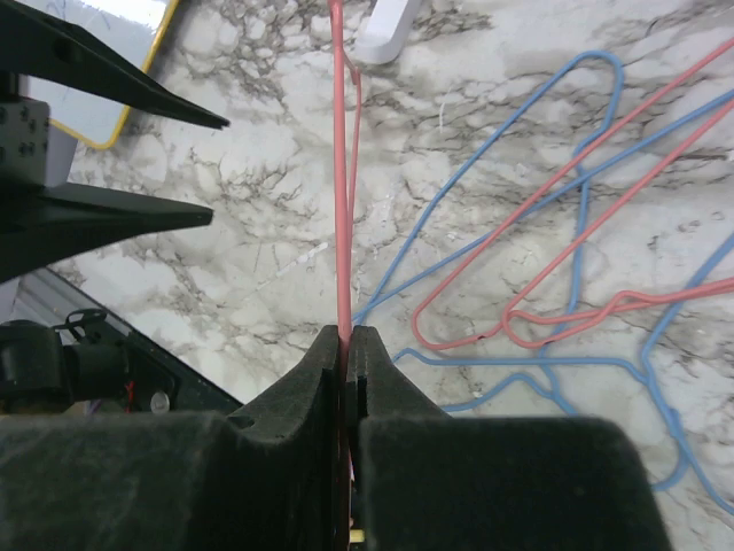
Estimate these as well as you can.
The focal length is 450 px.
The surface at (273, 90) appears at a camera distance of 45 cm.
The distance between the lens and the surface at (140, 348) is 52 cm.
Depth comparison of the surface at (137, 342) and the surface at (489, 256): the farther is the surface at (137, 342).
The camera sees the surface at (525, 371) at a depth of 31 cm.
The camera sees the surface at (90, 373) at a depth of 47 cm.
